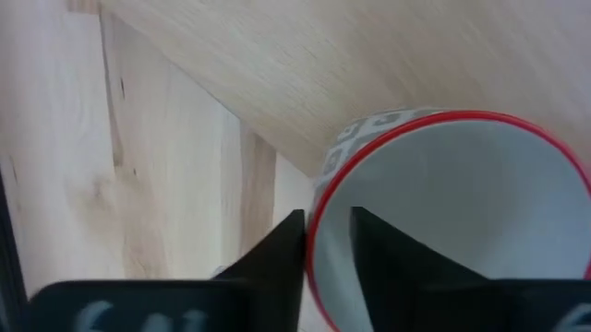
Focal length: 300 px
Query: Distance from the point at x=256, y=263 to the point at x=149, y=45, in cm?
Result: 21.1 centimeters
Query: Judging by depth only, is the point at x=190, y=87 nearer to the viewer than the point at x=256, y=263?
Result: No
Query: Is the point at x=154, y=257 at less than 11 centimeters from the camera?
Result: No
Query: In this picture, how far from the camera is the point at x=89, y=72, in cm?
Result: 22.1 centimeters
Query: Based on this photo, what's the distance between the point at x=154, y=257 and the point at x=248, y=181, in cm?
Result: 11.2 centimeters
